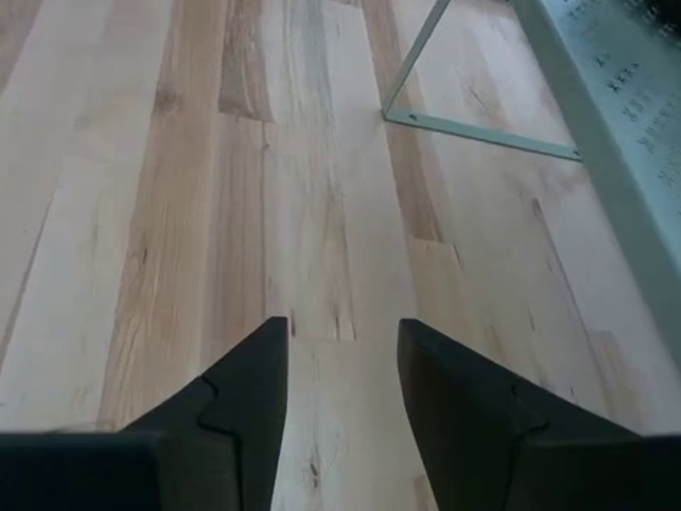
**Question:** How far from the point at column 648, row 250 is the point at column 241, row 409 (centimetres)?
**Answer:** 14.4 cm

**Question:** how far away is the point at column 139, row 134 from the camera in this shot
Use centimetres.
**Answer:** 29.0 cm

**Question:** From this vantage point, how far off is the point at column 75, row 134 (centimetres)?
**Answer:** 27.3 cm

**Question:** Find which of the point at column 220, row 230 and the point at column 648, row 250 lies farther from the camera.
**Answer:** the point at column 220, row 230

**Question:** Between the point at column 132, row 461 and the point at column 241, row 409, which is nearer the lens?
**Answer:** the point at column 132, row 461

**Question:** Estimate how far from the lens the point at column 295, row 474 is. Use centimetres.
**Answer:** 21.7 cm

